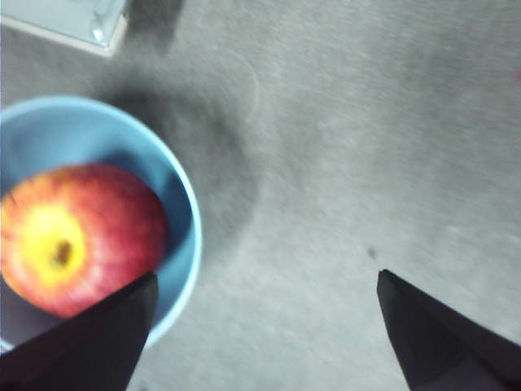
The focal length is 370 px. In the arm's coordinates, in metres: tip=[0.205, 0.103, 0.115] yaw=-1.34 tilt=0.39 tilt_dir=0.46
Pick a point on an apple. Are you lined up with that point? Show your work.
Apple: at (84, 227)
Spot straight below the gripper: (282, 246)
Offset right in the image ≈ -0.078 m
Offset up in the image ≈ 0.015 m
Image right, in the arm's axes = (cos(yaw), sin(yaw)) = (cos(-1.34), sin(-1.34)) = (0.229, -0.973)
Image up, in the arm's axes = (-sin(yaw), cos(yaw)) = (0.973, 0.229)
Move = offset right × image right + offset up × image up = -0.078 × (0.229, -0.973) + 0.015 × (0.973, 0.229) = (-0.003, 0.079) m
Target = tip + move = (0.205, 0.103) + (-0.003, 0.079) = (0.202, 0.182) m
Length of the move = √((-0.003)² + 0.079²) = 0.079 m
Lined up (within 0.02 m)? 0.079 ≥ 0.02, so no
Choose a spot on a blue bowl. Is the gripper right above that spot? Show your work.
Blue bowl: at (50, 132)
Spot straight below the gripper: (282, 246)
Offset right in the image ≈ -0.116 m
Offset up in the image ≈ 0.060 m
Image right, in the arm's axes = (cos(yaw), sin(yaw)) = (cos(-1.34), sin(-1.34)) = (0.229, -0.973)
Image up, in the arm's axes = (-sin(yaw), cos(yaw)) = (0.973, 0.229)
Move = offset right × image right + offset up × image up = -0.116 × (0.229, -0.973) + 0.060 × (0.973, 0.229) = (0.032, 0.127) m
Target = tip + move = (0.205, 0.103) + (0.032, 0.127) = (0.237, 0.230) m
Length of the move = √(0.032² + 0.127²) = 0.131 m
Lined up (within 0.02 m)? 0.131 ≥ 0.02, so no
